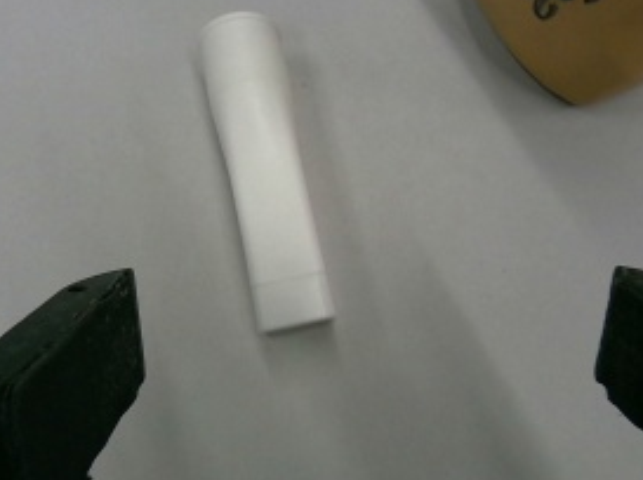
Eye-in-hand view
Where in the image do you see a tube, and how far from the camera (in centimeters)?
[264, 234], 14.3 cm

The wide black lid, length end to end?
I don't see any wide black lid in this image.

